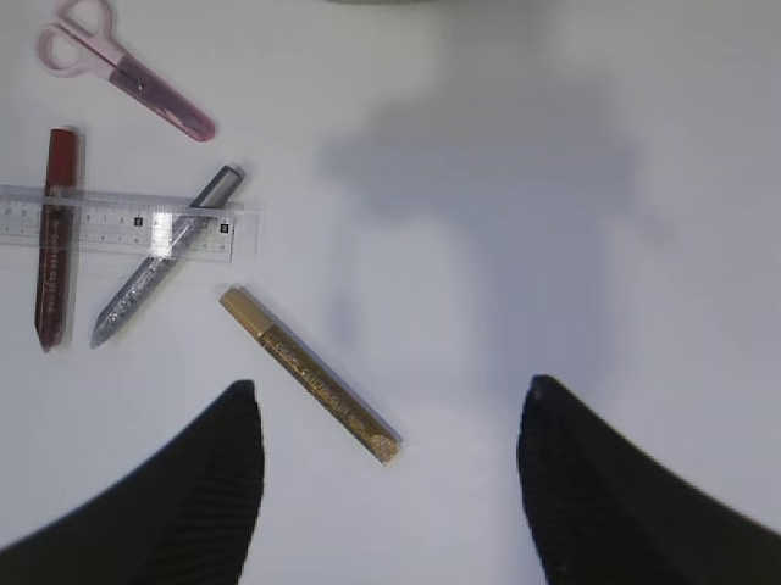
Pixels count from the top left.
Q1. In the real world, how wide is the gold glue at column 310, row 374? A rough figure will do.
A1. Approximately 0.02m.

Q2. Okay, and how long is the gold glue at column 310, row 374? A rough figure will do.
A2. Approximately 0.13m.

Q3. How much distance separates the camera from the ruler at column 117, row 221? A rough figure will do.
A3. Approximately 0.34m.

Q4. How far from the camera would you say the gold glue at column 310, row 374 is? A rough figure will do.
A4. Approximately 0.33m.

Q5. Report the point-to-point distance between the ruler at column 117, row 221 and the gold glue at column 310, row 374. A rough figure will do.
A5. Approximately 0.14m.

